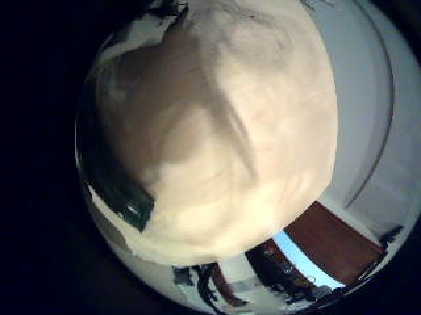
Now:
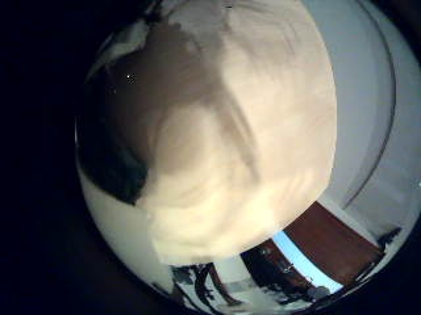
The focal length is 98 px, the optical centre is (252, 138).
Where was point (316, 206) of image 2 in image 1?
[316, 206]
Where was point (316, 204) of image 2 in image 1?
[316, 203]
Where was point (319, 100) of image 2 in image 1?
[320, 98]
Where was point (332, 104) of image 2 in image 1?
[331, 102]
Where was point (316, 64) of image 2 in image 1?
[317, 68]
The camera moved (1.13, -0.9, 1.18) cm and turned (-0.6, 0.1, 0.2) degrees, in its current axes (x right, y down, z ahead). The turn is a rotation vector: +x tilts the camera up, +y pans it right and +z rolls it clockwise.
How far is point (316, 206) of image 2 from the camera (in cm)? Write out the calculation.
Same point in image 1: (316, 206)
Lens distortion: too large to triangulate
Depth by eye: about 97.4 cm
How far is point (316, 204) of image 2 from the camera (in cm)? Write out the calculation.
Same point in image 1: (316, 203)
Lens distortion: too large to triangulate
Depth by eye: about 99.6 cm
